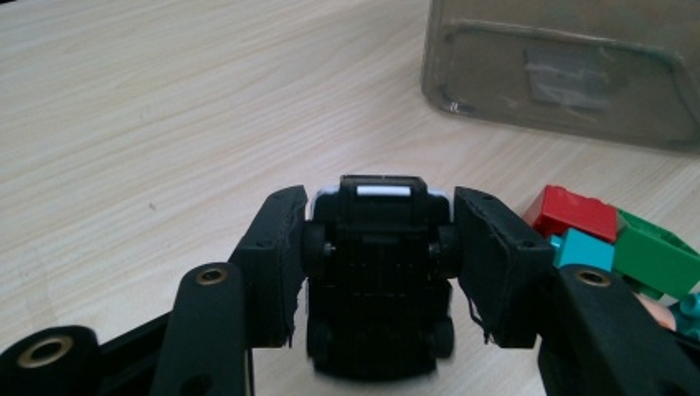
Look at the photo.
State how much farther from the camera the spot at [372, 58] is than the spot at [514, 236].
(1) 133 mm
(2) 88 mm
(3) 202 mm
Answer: 3
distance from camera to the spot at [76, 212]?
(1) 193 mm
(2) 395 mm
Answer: 1
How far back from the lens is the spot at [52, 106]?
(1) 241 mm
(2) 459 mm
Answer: 1
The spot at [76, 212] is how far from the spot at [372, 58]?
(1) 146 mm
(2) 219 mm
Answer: 2
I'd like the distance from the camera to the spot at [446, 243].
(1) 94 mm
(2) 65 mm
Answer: 1
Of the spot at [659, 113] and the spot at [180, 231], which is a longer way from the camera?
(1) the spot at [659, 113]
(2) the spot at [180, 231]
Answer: 1
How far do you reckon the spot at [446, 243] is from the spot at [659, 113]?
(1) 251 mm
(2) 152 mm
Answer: 1
